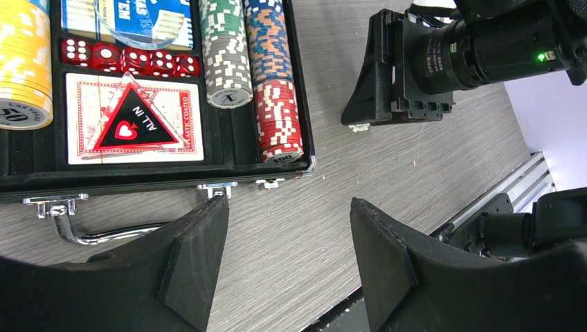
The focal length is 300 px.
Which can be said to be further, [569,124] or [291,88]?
[569,124]

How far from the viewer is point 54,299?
46mm

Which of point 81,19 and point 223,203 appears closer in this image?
point 223,203

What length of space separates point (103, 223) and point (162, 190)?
0.158 feet

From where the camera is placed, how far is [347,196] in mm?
344

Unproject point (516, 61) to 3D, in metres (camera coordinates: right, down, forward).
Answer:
(0.159, -0.075, 0.210)

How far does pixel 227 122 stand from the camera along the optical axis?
278 millimetres

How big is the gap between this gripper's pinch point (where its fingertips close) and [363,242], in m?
0.044

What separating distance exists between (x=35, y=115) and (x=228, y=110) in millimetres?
139

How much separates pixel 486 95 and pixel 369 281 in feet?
1.913

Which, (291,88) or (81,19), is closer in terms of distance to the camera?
(81,19)

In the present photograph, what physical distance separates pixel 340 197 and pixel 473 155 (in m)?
0.298

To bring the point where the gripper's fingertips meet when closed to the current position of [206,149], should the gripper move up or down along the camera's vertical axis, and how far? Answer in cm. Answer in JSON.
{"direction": "up", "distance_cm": 3.2}

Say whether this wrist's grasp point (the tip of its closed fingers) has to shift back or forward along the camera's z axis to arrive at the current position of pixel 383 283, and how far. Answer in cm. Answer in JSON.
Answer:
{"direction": "back", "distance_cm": 5.4}

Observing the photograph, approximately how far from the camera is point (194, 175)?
230mm

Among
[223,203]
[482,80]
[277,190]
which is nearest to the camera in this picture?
[223,203]

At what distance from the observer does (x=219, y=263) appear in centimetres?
13.3

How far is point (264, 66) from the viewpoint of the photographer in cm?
27.0

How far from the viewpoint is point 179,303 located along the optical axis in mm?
86

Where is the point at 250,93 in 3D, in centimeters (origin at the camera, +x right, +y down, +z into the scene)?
(-3.7, -6.4, 26.0)

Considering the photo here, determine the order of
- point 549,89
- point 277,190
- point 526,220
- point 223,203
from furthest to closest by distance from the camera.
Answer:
point 549,89
point 526,220
point 277,190
point 223,203

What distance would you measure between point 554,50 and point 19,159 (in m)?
0.359

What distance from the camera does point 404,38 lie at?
0.265 metres

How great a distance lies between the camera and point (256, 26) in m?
0.276

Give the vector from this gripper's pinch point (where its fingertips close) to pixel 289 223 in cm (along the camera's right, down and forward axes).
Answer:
(-0.1, 3.8, 15.1)

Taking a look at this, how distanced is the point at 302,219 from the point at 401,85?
160 millimetres

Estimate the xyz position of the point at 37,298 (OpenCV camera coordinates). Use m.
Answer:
(-0.037, 0.019, 0.043)
